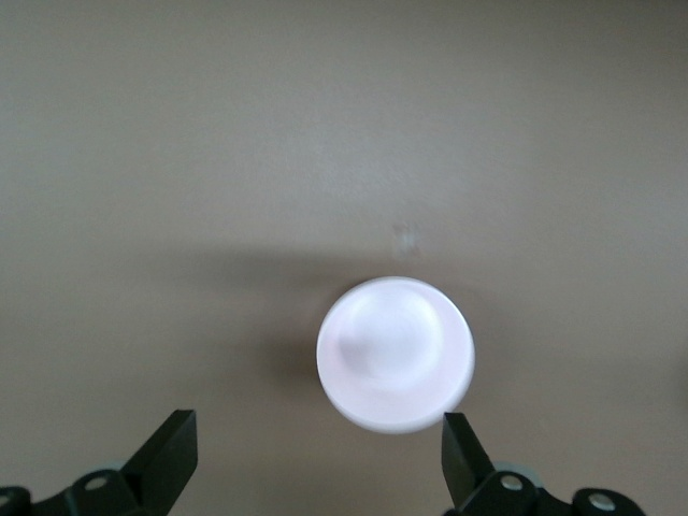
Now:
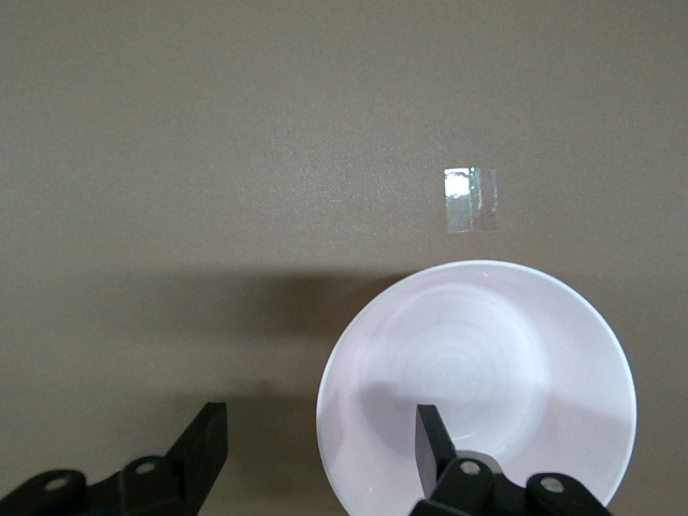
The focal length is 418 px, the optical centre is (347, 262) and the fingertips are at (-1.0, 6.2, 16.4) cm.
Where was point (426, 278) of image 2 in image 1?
[377, 282]
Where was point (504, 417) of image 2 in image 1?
[418, 359]
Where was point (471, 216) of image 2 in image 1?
[406, 250]
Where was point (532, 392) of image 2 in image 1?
[433, 347]
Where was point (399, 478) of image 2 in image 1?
[358, 386]
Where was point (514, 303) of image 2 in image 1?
[426, 301]
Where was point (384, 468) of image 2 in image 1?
[351, 381]
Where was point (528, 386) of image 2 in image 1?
[431, 344]
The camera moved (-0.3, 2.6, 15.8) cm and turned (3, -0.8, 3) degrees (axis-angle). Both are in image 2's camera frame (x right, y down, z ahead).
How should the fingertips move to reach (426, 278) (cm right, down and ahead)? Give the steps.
Match in image 1: (377, 282)
Lens distortion: small
Corrected for the turn = (377, 282) rotated by (-3, 0.8, -3) degrees = (385, 302)
Shift in x = 385 - 426 = -41 px
Pixels from centre = 385 - 347 = 38 px
Depth = (focal length * move right - pixels from centre * move ahead) / shift = (418 * (-0.3) - 38 * 15.8) / (-41) = (-125.4 - 600.4) / (-41) = -725.8 / (-41) = 17.7 cm
Right of the camera = (x - centre x) * depth / focal length = (426 - 347) * 17.7 / 418 = 3.3 cm
Down from the camera = (y - centre y) * depth / focal length = (278 - 262) * 17.7 / 418 = 0.7 cm
Offset = (right, down, depth) - fingertips = (3.3, 0.7, 17.7) - (-1.0, 6.2, 16.4) = (4.3, -5.5, 1.3) cm
Between the fingers? no
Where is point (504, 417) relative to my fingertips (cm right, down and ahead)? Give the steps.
Match in image 1: (418, 359)
Lens distortion: small
Corrected for the turn = (418, 359) rotated by (-3, 0.8, -3) degrees = (431, 379)
Shift in x = 431 - 504 = -73 px
Pixels from centre = 431 - 347 = 84 px
Depth = (focal length * move right - pixels from centre * move ahead) / shift = (418 * (-0.3) - 84 * 15.8) / (-73) = (-125.4 - 1327.2) / (-73) = -1452.6 / (-73) = 19.9 cm
Right of the camera = (x - centre x) * depth / focal length = (504 - 347) * 19.9 / 418 = 7.5 cm
Down from the camera = (y - centre y) * depth / focal length = (417 - 262) * 19.9 / 418 = 7.4 cm
Offset = (right, down, depth) - fingertips = (7.5, 7.4, 19.9) - (-1.0, 6.2, 16.4) = (8.5, 1.2, 3.5) cm
Between the fingers? no
